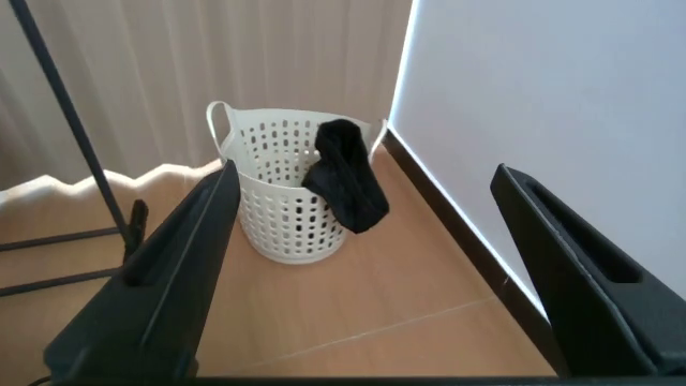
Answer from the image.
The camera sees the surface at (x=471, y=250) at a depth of 104.6 cm.
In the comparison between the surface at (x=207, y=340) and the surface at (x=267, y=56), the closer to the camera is the surface at (x=207, y=340).
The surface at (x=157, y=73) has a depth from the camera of 103.1 cm.
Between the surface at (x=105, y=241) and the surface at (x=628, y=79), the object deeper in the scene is the surface at (x=105, y=241).
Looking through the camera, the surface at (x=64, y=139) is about 105.9 cm away.
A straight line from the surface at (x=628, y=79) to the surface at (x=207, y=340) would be 99.4 cm long.
